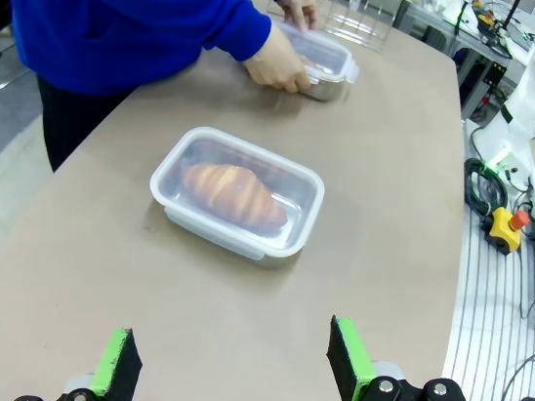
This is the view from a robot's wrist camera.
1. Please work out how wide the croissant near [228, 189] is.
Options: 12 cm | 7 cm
7 cm
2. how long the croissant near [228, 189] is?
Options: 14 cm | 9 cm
14 cm
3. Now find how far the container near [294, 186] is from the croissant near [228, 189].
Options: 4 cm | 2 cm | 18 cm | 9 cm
9 cm
